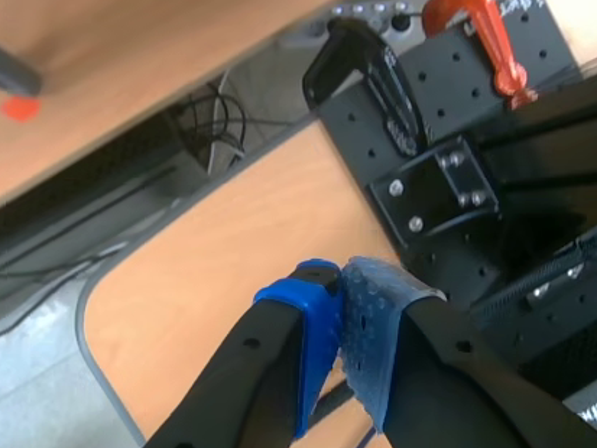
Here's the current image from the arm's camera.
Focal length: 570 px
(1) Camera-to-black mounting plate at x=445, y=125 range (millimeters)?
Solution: About 425 mm.
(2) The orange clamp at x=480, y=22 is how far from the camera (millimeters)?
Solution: About 419 mm.
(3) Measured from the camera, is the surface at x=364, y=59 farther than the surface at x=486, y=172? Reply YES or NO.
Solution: YES.
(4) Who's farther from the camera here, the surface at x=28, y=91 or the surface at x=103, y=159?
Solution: The surface at x=103, y=159.
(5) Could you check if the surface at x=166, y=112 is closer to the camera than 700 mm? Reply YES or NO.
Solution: YES.
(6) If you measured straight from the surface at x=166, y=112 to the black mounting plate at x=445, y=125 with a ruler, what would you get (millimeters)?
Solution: About 283 mm.
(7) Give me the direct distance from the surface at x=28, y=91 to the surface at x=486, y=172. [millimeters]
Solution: About 315 mm.
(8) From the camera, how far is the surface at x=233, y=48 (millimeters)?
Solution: About 440 mm.
